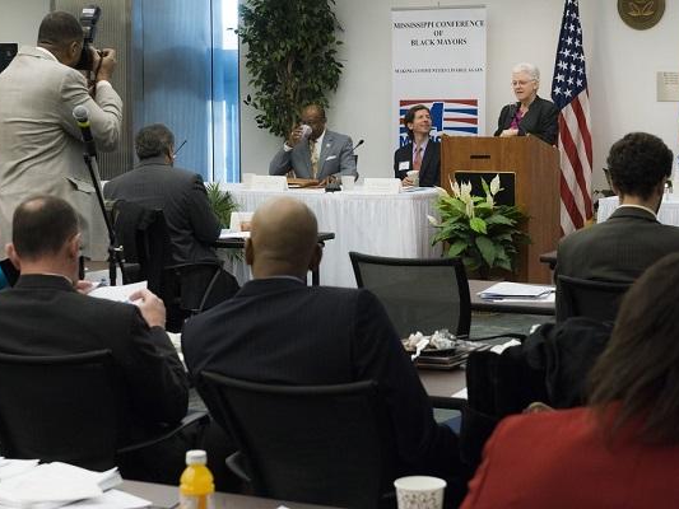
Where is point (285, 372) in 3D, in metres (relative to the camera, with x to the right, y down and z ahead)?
(-0.12, 0.26, 2.64)

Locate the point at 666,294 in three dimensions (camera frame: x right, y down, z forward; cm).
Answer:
(40, 5, 150)

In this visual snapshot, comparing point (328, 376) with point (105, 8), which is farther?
point (105, 8)

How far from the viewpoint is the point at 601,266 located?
12.4 feet

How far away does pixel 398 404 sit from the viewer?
8.68ft

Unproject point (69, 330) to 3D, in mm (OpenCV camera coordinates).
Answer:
(-641, 180, 2888)

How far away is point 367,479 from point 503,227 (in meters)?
5.75

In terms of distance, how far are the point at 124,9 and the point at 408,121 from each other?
2.90m

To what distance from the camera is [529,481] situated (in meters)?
1.52

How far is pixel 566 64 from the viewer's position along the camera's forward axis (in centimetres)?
1030

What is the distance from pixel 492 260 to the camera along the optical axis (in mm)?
8005

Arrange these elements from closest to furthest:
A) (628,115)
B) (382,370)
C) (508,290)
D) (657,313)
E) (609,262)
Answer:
1. (657,313)
2. (382,370)
3. (609,262)
4. (508,290)
5. (628,115)

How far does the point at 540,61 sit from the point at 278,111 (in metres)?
2.48

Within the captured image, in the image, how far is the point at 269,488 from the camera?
268 cm

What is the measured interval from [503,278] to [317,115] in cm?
225

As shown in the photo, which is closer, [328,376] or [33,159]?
[328,376]

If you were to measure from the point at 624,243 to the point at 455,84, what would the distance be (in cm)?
731

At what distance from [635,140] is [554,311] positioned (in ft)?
2.13

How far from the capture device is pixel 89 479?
2249mm

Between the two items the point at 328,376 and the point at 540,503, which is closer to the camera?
the point at 540,503

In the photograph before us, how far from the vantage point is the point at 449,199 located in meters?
8.21

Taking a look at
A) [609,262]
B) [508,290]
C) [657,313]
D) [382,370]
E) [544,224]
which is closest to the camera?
[657,313]

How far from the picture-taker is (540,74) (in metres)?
10.7
